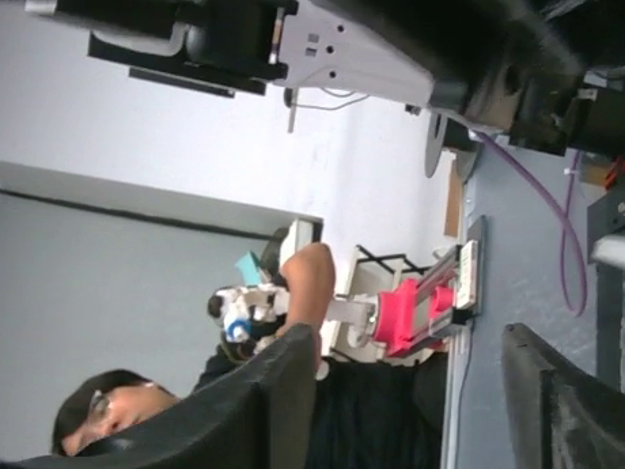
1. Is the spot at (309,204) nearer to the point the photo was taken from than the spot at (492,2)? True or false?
False
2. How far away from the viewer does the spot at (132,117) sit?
3.02 m.
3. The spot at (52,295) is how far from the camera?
Somewhere near 3.01 m.
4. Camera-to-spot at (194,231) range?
3.16 m from the camera.
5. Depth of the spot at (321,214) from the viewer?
Roughly 2.95 m.
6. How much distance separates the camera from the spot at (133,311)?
3.00 m or so.
